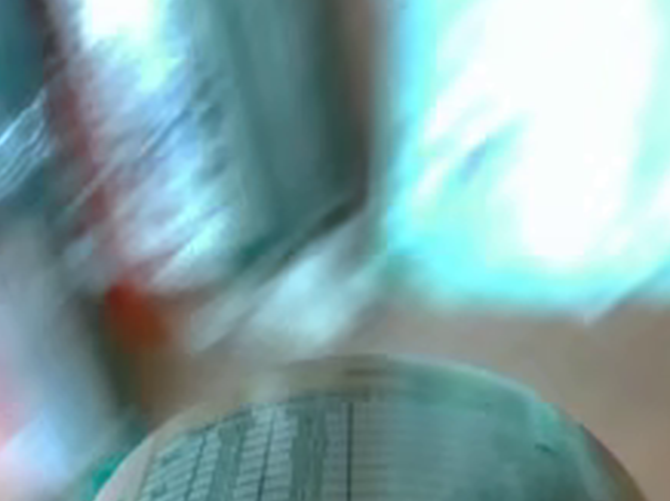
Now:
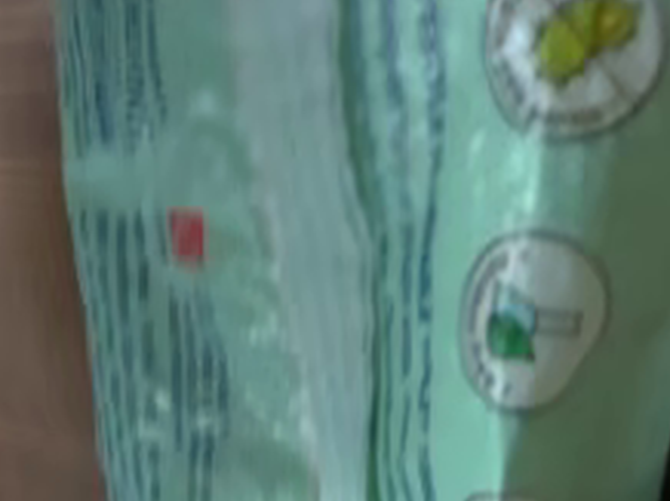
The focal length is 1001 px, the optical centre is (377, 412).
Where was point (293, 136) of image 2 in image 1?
out of view
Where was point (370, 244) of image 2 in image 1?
out of view
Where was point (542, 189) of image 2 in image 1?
out of view
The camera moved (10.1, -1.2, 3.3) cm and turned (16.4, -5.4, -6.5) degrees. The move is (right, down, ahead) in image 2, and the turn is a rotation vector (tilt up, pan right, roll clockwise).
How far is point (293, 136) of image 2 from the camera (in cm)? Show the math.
Same point in image 1: out of view, so can't triangulate
Estimated depth ~ 8.2 cm
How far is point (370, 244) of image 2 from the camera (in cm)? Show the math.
Same point in image 1: out of view, so can't triangulate
Estimated depth ~ 8.0 cm
